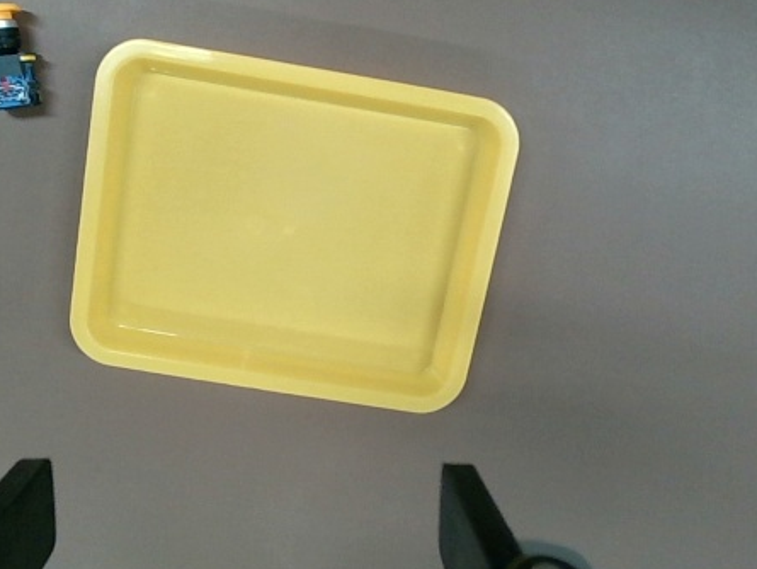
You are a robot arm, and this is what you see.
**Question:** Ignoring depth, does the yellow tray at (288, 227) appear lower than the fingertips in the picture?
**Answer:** no

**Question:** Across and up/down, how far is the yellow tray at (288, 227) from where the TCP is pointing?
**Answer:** right: 0.6 cm / up: 2.4 cm

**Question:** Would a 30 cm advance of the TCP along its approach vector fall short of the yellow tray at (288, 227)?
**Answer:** yes

